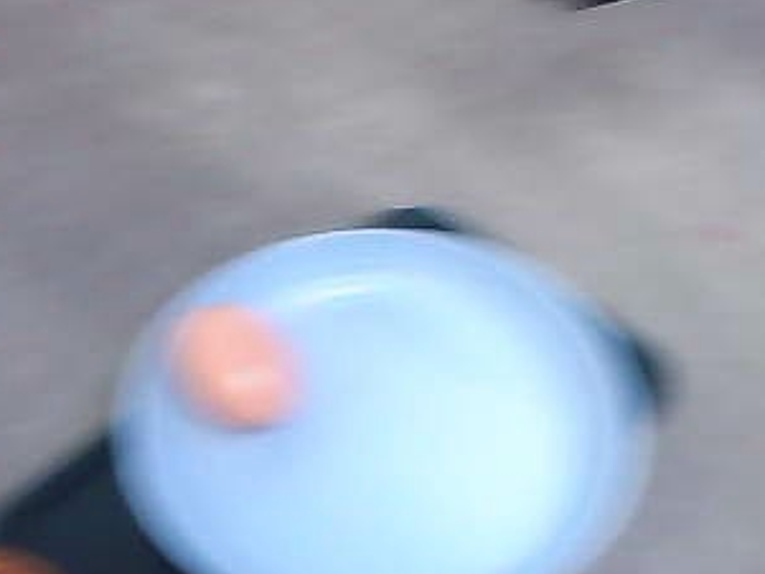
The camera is 41 centimetres above the work surface.
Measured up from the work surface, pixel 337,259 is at 2 centimetres.
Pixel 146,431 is 3 centimetres above the work surface.
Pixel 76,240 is 0 centimetres above the work surface.
